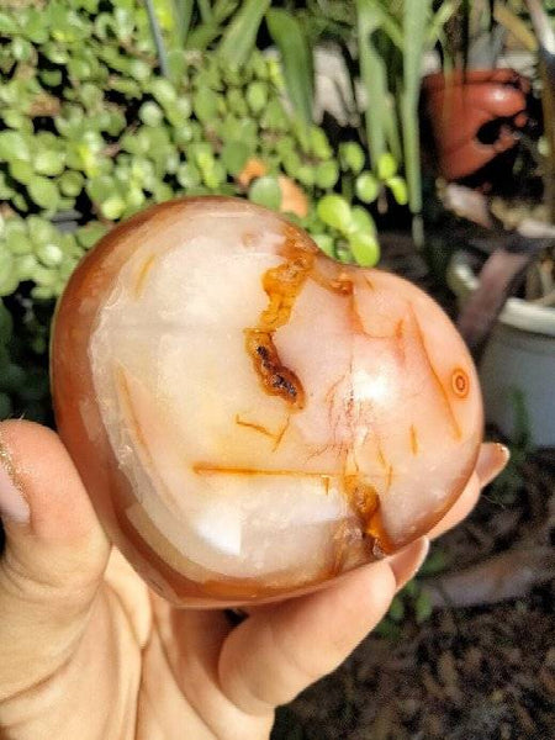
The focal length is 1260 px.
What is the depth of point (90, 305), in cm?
22.6
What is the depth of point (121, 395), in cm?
22.1
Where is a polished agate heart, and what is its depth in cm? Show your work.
Position in the image: (255, 405)
Opposite edges: (63, 301), (448, 505)
Span in pixels = √((448 - 63)² + (505 - 301)²) = 436 px
Physical span ≈ 7.8 cm
Depth = focal length · physical span / span in pixels = 1260 · 7.8 / 436 = 22.5 cm
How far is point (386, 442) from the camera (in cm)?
22.6
